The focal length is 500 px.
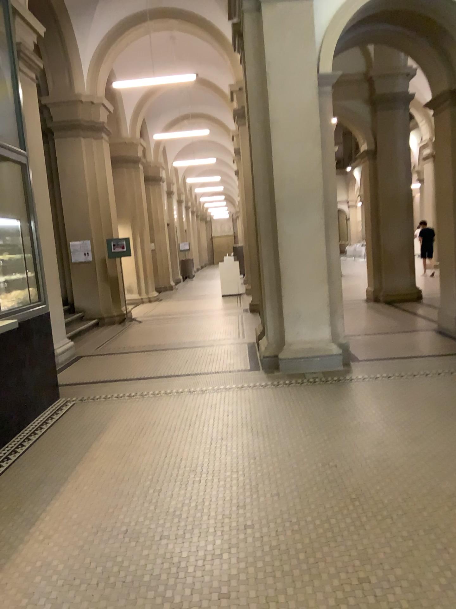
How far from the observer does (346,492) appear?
2.83 m

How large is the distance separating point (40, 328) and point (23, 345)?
28cm

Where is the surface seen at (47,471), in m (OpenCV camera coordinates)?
(-1.25, 1.15, 3.46)

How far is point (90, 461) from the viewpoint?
3.56 metres

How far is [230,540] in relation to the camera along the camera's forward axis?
2.48 meters

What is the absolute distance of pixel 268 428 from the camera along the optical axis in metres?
3.94

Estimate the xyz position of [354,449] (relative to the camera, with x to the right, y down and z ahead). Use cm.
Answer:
(84, 99, 340)

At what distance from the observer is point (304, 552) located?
2334mm

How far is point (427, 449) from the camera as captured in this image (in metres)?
3.29

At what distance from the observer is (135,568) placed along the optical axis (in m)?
2.32

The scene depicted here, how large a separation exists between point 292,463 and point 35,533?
156 centimetres

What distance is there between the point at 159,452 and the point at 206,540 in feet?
3.98

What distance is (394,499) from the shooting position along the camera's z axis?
8.90 feet

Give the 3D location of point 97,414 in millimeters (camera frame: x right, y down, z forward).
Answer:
(-1193, 1007, 4574)

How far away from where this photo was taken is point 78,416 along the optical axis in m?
4.55

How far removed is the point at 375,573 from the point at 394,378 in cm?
303
